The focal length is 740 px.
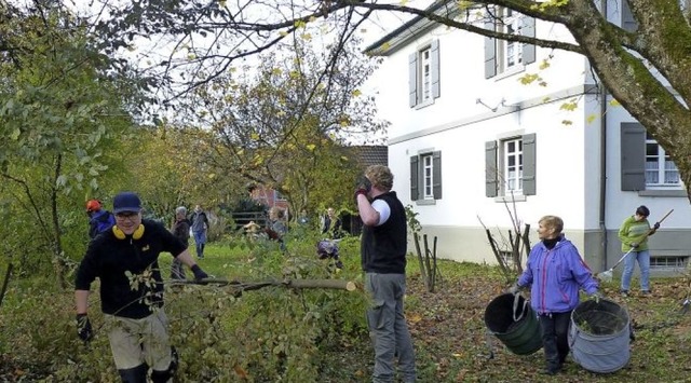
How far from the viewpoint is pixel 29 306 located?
686cm

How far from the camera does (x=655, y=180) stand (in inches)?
573

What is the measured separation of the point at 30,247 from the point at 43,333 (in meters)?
2.39

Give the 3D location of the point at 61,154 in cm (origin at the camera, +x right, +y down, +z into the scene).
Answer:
(-170, -22, 445)

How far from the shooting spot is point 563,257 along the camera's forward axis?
21.8ft

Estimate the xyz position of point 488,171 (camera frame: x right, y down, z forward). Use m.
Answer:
(3.33, -0.48, 17.31)

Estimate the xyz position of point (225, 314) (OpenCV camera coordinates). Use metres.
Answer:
(-0.82, 0.83, 5.04)

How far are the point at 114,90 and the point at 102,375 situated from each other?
2.14m

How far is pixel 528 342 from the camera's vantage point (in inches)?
279

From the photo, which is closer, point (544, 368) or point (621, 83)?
point (621, 83)

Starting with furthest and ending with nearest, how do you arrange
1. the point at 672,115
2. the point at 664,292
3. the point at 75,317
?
the point at 664,292 > the point at 75,317 > the point at 672,115

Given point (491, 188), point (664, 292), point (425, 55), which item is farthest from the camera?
point (425, 55)

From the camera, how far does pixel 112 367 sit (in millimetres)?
5531

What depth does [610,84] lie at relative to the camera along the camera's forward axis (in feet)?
16.5

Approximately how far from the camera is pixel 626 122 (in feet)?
46.0

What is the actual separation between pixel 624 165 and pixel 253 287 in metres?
10.8

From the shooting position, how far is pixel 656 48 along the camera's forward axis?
4973mm

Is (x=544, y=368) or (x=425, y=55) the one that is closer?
(x=544, y=368)

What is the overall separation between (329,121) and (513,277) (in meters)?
9.35

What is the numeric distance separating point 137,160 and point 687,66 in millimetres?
8776

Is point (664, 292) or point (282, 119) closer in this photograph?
point (664, 292)

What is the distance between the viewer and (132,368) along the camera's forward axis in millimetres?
5180

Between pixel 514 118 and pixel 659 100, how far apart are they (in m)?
11.7
